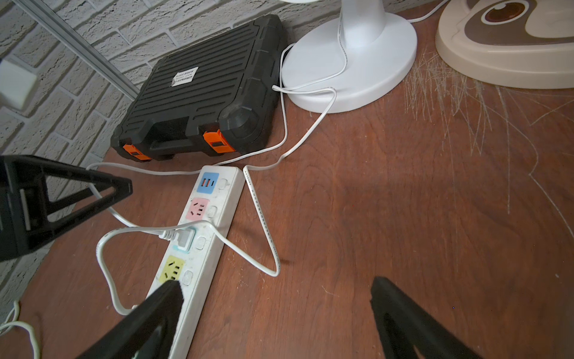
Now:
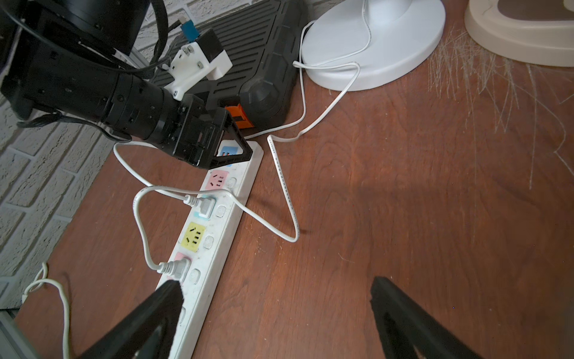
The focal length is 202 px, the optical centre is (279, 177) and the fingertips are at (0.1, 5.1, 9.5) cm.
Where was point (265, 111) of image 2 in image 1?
[245, 136]
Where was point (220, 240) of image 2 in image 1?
[199, 275]
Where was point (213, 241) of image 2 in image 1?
[192, 277]
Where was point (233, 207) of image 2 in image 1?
[214, 238]
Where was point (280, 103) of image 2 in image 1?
[260, 127]
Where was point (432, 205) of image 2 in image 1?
[414, 231]
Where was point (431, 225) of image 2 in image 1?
[414, 253]
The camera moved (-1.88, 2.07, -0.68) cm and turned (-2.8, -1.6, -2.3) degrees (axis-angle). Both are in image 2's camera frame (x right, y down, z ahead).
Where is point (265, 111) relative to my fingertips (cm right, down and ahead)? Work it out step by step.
In image 1: (245, 136)
Lens distortion: small, but non-square pixels can throw off triangulation
Estimated depth ≈ 30.5 cm
Right of the camera ≈ -2.1 cm
Down from the camera ≈ -9.4 cm
Offset = (right, down, depth) − fingertips = (-2.1, -9.4, 30.5) − (0.1, 5.1, 9.5) = (-2.2, -14.5, 21.0) cm
Between the fingers? no
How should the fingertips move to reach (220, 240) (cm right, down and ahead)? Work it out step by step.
In image 1: (199, 275)
Lens distortion: small, but non-square pixels can throw off triangulation
Estimated depth ≈ 26.3 cm
Right of the camera ≈ -7.7 cm
Down from the camera ≈ 7.7 cm
Offset = (right, down, depth) − fingertips = (-7.7, 7.7, 26.3) − (0.1, 5.1, 9.5) = (-7.8, 2.6, 16.8) cm
Between the fingers? no
